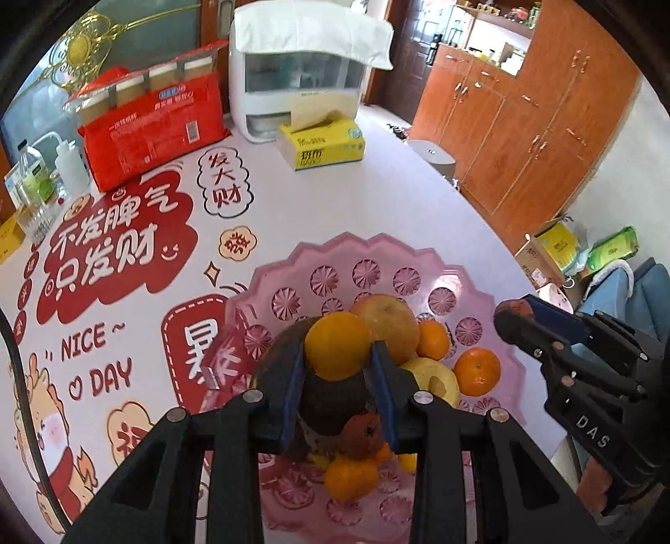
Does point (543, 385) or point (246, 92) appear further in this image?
point (246, 92)

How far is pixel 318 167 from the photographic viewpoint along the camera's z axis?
0.414 m

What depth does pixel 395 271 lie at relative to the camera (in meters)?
0.256

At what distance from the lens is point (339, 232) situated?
0.337 m

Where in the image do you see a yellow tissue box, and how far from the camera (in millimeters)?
(323, 144), 376 millimeters

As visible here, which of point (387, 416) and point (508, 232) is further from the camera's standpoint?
point (508, 232)

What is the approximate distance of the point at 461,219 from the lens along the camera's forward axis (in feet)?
1.312

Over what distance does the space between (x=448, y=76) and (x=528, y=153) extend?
84.2 cm

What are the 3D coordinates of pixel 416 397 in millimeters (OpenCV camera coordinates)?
(27, 37, 76)

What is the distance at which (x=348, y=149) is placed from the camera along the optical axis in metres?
0.403

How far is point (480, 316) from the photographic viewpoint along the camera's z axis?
23.1 cm

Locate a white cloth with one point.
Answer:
[307,33]

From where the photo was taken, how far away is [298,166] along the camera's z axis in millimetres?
390

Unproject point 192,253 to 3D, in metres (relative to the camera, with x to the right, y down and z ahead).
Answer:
(-0.177, -0.038, 0.288)

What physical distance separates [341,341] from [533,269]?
1.566 m

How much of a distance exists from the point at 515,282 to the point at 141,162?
2.258 feet

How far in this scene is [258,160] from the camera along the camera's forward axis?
406mm

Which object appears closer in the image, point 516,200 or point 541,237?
point 541,237

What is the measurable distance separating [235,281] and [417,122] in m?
2.186
